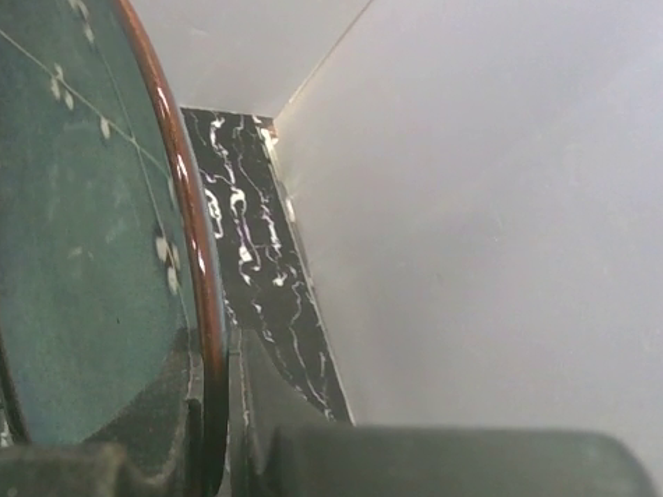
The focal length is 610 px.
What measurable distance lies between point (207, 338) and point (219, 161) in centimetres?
60.9

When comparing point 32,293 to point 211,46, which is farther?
point 211,46

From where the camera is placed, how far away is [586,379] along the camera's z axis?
498 mm

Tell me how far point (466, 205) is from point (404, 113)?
12.2 centimetres

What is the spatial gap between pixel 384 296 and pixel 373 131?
0.176 metres

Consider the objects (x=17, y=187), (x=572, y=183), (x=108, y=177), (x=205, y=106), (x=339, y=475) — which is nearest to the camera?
(x=339, y=475)

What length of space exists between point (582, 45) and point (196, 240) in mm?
459

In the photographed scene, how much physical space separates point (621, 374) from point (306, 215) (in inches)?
15.43

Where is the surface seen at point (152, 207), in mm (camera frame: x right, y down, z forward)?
(-50, -11, 163)

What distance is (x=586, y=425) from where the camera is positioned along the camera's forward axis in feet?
1.631

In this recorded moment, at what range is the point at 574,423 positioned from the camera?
19.87 inches

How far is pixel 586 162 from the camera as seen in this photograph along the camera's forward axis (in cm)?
49.6

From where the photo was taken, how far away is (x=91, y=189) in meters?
0.191

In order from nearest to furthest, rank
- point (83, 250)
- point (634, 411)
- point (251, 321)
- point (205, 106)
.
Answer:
point (83, 250), point (634, 411), point (251, 321), point (205, 106)

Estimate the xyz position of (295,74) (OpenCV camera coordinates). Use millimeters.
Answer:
(-46, -209, 736)

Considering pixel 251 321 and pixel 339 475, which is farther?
pixel 251 321

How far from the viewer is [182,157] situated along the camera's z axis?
123 mm

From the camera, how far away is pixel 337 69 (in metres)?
0.712

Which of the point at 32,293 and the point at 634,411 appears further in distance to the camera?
the point at 634,411

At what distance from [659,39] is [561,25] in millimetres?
74

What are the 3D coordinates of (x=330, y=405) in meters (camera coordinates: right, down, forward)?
(-0.003, 0.165, 0.640)

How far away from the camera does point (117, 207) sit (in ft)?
0.588

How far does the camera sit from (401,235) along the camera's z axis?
0.639 m
